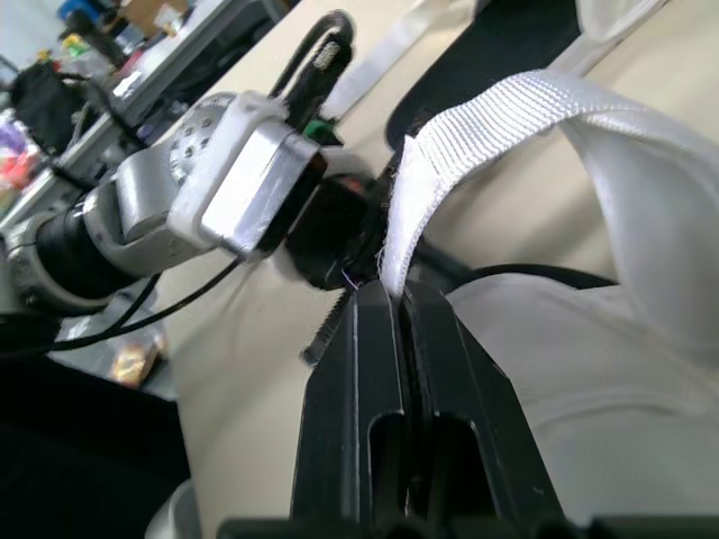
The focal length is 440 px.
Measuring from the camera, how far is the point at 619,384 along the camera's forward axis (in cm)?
12.6

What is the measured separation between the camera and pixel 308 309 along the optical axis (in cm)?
26.2

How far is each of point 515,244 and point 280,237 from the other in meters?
0.116

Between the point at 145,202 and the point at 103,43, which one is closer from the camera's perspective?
the point at 145,202

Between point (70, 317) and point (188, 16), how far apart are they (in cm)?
139.0

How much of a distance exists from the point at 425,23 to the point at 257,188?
11.63 inches

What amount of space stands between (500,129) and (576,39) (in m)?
0.183

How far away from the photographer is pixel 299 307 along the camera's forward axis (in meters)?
0.268

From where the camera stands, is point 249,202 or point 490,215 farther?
point 490,215

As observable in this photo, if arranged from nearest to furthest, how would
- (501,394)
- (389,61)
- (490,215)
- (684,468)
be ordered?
(501,394)
(684,468)
(490,215)
(389,61)

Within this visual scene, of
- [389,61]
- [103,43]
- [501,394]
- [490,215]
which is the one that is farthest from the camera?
[103,43]

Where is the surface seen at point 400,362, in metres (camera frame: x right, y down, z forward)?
(0.006, 0.013, 0.067)

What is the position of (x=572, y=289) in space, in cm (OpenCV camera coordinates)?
(7.3, 0.5, 14.8)

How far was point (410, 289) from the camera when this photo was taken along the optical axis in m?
0.089

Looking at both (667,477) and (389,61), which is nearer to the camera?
(667,477)

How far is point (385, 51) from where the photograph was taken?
1.143 feet

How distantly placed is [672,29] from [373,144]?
175 mm

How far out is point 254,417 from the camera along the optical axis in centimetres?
24.2

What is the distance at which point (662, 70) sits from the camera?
0.683 feet

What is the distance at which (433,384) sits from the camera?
64 millimetres

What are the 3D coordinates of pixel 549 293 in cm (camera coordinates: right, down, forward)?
(6.4, 0.6, 14.5)

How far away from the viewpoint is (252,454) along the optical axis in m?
0.230

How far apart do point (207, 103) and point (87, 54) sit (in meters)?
1.560
